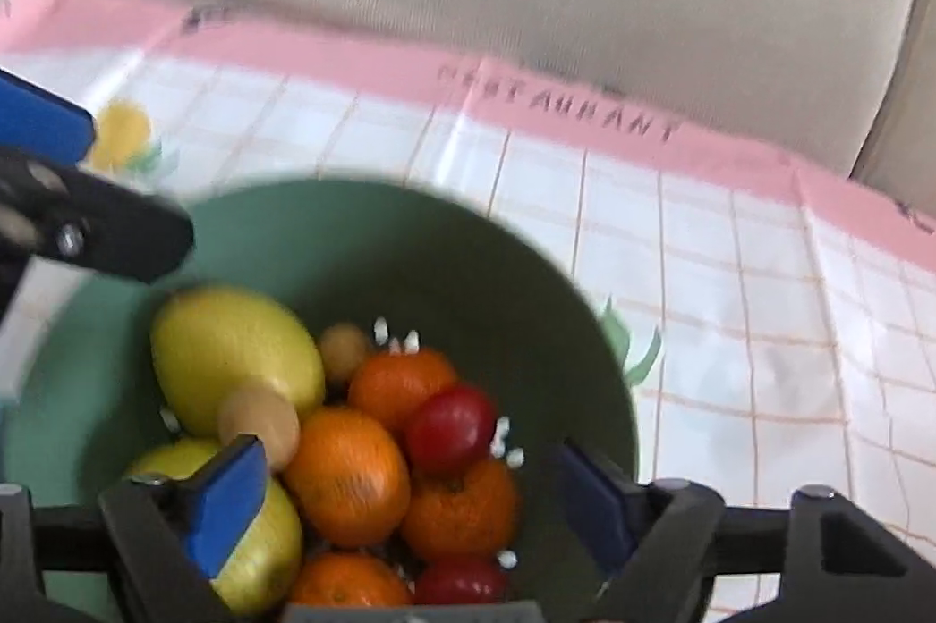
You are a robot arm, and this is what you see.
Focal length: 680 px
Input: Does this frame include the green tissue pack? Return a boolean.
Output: False
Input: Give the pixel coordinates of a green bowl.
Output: (334,234)
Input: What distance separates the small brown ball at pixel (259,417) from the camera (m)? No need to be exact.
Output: 0.20 meters.
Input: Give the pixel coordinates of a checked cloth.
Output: (763,306)
